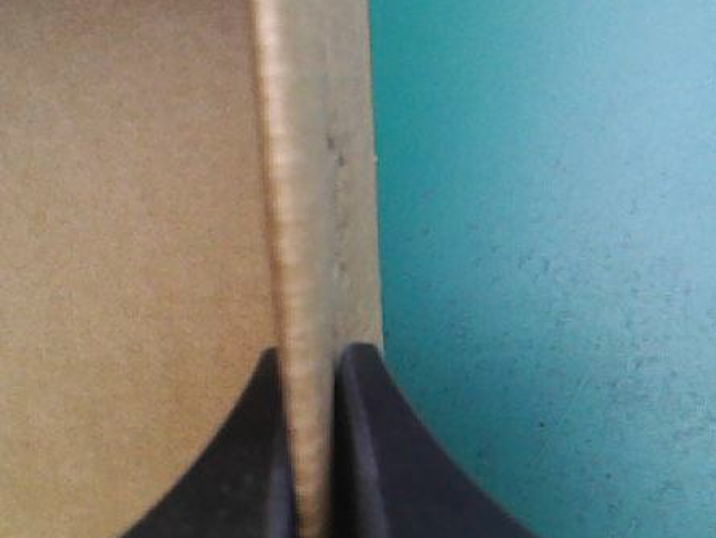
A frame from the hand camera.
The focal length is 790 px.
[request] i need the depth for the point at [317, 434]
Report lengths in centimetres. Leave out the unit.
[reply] 9.7
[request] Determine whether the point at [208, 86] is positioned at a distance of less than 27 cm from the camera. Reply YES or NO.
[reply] YES
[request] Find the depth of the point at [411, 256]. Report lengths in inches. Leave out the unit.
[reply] 15.7
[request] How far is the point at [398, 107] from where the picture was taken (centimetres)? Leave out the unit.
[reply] 42.9
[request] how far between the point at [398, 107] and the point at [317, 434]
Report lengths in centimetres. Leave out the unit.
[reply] 35.0
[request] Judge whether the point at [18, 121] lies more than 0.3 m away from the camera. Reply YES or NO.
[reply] NO
